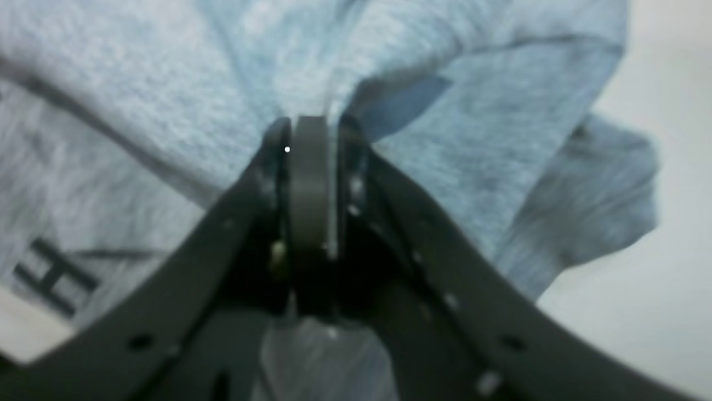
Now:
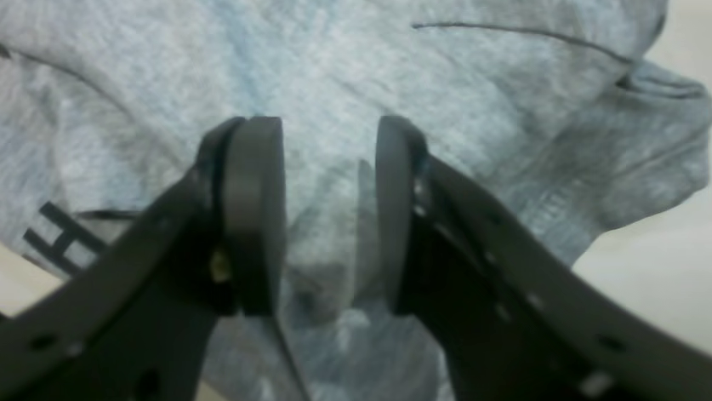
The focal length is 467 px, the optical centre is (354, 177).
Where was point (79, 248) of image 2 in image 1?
[67, 282]
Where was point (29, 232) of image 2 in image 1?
[18, 266]
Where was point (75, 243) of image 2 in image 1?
[63, 278]
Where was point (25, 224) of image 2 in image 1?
[15, 259]
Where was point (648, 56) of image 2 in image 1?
[599, 106]
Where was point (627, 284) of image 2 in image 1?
[584, 319]
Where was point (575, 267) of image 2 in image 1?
[536, 303]
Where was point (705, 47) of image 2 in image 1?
[653, 101]
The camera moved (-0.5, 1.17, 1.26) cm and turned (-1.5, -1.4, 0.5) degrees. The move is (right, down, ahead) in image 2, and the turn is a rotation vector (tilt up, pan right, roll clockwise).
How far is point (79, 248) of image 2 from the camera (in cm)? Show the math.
Same point in image 1: (67, 282)
Lens distortion: small
With the camera's turn undone = (67, 282) rotated by (1.5, 1.4, -0.5) degrees = (85, 270)
Parallax in y = 270 − 248 = 22 px
Pixels from centre = 270 − 177 = 93 px
Depth = (focal length × move down − pixels from centre × move ahead) ÷ parallax = (467 × 1.17 − 93 × 1.26) ÷ 22 = (546.39 − 117.18) ÷ 22 = 429.21 ÷ 22 = 19.5 cm
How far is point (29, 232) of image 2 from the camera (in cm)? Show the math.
Same point in image 1: (18, 266)
Lens distortion: small
With the camera's turn undone = (18, 266) rotated by (1.5, 1.4, -0.5) degrees = (37, 255)
Parallax in y = 255 − 232 = 23 px
Pixels from centre = 255 − 177 = 78 px
Depth = (focal length × move down − pixels from centre × move ahead) ÷ parallax = (467 × 1.17 − 78 × 1.26) ÷ 23 = (546.39 − 98.28) ÷ 23 = 448.11 ÷ 23 = 19.5 cm
